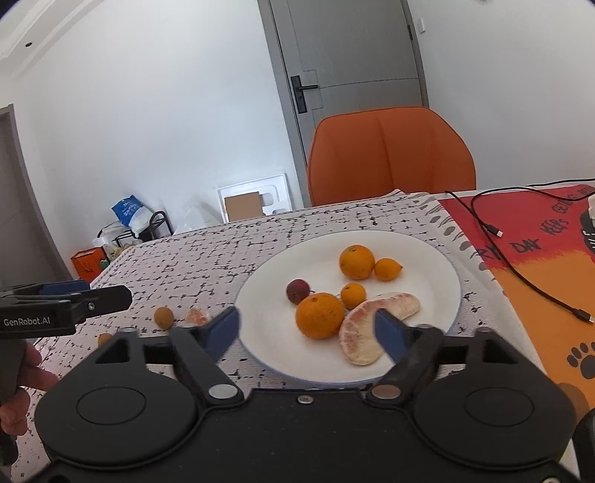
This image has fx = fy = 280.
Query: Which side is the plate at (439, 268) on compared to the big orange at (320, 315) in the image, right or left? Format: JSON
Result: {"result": "right"}
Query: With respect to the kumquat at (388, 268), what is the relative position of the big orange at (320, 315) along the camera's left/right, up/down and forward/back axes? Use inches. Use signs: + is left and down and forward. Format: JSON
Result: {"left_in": 2.9, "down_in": 1.3, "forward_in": -2.2}
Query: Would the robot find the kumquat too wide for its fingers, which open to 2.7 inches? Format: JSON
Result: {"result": false}
